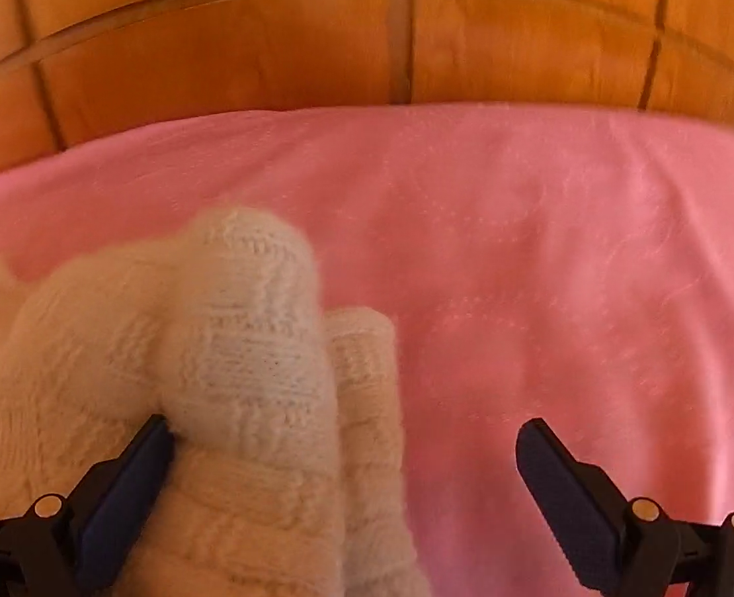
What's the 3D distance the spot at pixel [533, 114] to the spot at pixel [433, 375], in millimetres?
324

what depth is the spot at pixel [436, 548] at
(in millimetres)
112

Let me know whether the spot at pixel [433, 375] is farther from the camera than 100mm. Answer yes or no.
yes

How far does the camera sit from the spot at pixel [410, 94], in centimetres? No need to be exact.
42

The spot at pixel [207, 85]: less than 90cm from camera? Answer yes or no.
yes

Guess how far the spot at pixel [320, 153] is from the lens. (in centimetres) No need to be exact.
28

